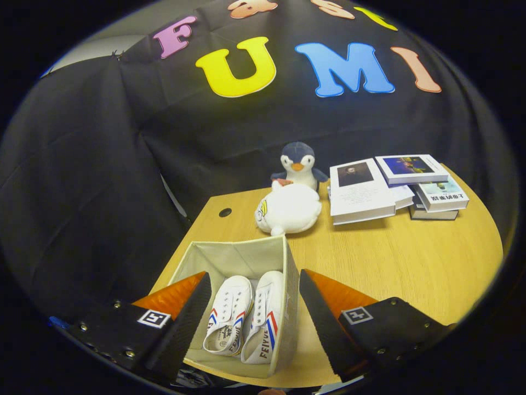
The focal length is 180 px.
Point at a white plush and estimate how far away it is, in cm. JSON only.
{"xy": [289, 209], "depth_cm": 45.8}
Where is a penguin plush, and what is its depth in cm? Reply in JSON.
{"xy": [298, 163], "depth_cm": 50.4}
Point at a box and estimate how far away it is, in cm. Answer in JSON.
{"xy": [233, 258], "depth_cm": 33.8}
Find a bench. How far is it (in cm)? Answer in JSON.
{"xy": [392, 264], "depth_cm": 29.2}
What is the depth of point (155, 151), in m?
0.89
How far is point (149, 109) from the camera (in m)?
0.72
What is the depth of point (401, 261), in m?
0.28
